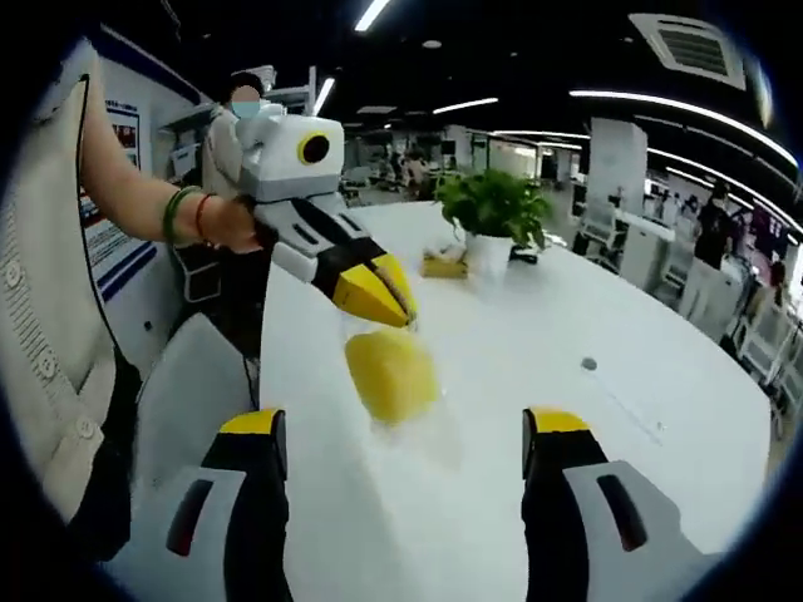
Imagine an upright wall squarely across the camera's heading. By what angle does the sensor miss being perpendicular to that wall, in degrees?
Approx. 59°.
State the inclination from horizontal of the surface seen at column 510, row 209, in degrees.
Approx. 78°.
